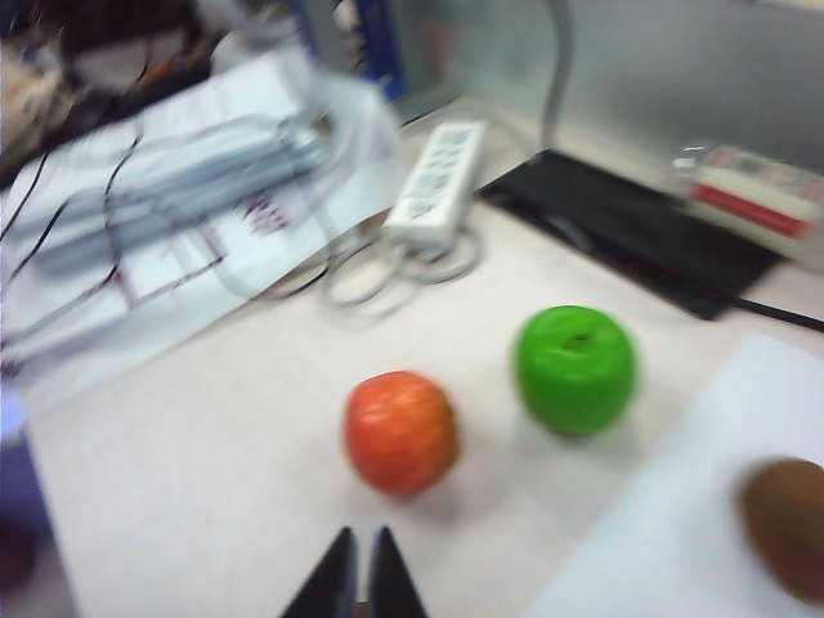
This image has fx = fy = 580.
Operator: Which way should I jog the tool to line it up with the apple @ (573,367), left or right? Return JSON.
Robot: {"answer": "right"}
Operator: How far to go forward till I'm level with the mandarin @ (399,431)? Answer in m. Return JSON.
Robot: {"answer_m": 0.182}
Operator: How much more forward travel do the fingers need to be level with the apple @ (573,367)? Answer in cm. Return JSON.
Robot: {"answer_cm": 21.2}
